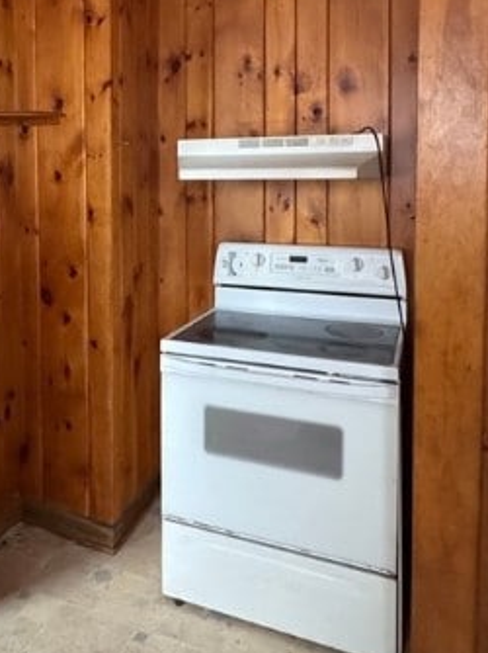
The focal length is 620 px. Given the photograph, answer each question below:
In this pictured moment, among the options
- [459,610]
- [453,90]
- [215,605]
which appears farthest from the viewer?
[215,605]

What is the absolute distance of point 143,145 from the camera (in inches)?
90.9

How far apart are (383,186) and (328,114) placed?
0.33 metres

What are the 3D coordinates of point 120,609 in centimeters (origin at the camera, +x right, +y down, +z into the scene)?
(-41, 85, 215)

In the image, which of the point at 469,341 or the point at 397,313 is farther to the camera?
the point at 397,313

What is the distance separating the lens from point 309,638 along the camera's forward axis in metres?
2.04

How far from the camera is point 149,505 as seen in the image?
271 centimetres

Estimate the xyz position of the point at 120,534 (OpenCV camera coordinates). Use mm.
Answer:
(-481, 732, 2452)

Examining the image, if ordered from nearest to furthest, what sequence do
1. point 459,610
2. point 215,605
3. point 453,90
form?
point 453,90 → point 459,610 → point 215,605

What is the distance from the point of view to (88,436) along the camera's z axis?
2353 mm

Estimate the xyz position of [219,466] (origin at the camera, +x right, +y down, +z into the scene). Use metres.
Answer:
(-0.09, 0.39, 2.01)

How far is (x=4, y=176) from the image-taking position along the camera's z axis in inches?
84.3

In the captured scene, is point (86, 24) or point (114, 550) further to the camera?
point (114, 550)

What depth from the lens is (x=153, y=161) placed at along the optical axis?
95.6 inches

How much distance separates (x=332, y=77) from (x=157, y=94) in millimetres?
711

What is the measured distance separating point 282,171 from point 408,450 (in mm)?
972

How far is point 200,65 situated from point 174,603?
1.91m

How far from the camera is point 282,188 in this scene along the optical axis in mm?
2386

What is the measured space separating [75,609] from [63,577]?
162mm

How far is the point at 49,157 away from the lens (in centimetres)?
212

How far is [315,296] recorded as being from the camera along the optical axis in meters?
2.32

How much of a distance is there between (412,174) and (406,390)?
778 mm

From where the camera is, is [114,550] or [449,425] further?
[114,550]
